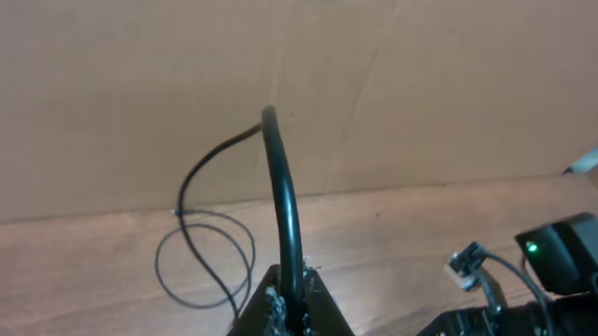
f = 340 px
The depth of the spot at (65, 94) is 41.4 cm.
The spot at (592, 43) lies at roughly 51.9 cm from the camera.
In camera coordinates, the spot at (463, 142) has a depth of 67.7 cm.
From the lens, the spot at (202, 315) is about 54.7 cm away.
Between the spot at (16, 1) and the spot at (261, 76), the lens is nearest to the spot at (16, 1).
The spot at (44, 110) appears at a camera distance of 42.6 cm.
Taking depth into account, the spot at (592, 43) and the spot at (44, 110) are 79.1 cm apart.
